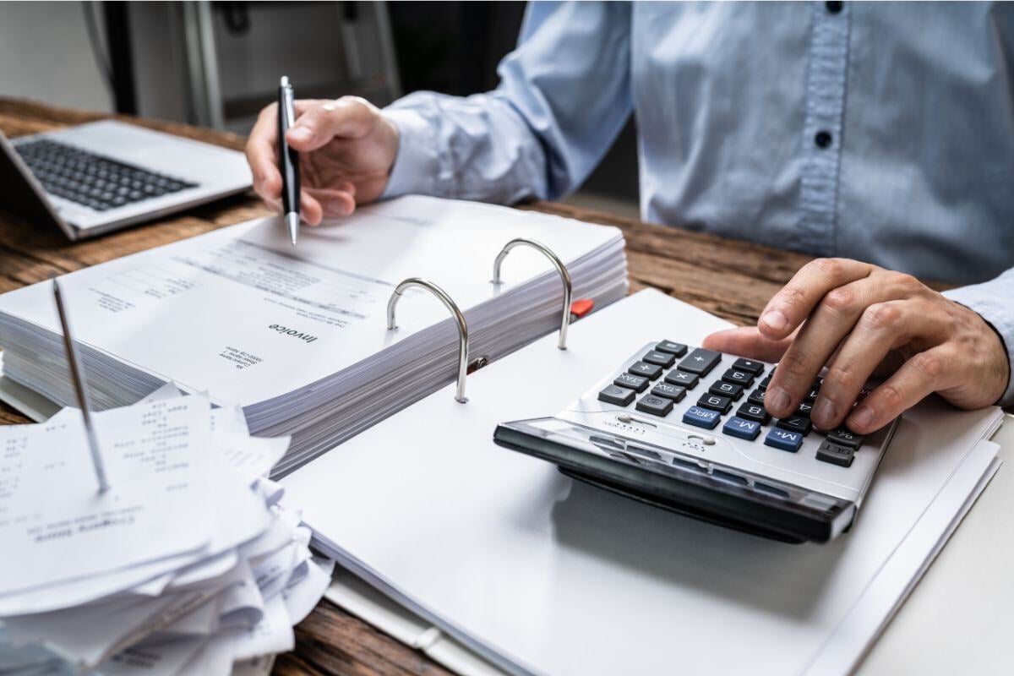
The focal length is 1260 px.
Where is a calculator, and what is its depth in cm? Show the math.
Position in the image: (706, 444)
Edge pixels: (497, 426), (871, 477)
Span in the image = sqrt((871 - 497)**2 + (477 - 426)**2) = 377 px
Real span ~ 16.6 cm
Distance from the camera = focal length * real span / span in the image = 1260 * 16.6 / 377 = 55.5 cm
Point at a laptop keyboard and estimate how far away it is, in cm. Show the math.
Position in the image: (92, 176)
Edge pixels: (17, 151), (196, 186)
Span in the image = sqrt((196 - 17)**2 + (186 - 151)**2) = 182 px
Real span ~ 13.9 cm
Distance from the camera = focal length * real span / span in the image = 1260 * 13.9 / 182 = 96.2 cm
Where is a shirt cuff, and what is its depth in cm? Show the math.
Position in the image: (411, 155)
Edge pixels: (411, 111), (411, 193)
Span in the image = 193 - 111 = 82 px
Real span ~ 6.0 cm
Distance from the camera = focal length * real span / span in the image = 1260 * 6.0 / 82 = 92.2 cm
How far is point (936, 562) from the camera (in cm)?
53.1
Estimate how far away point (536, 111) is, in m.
1.08
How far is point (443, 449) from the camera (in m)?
0.58
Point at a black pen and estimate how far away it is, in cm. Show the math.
Position in the image: (288, 160)
Edge pixels: (282, 77), (294, 245)
Span in the image = sqrt((294 - 282)**2 + (245 - 77)**2) = 168 px
Real span ~ 10.8 cm
Distance from the camera = focal length * real span / span in the image = 1260 * 10.8 / 168 = 81.0 cm
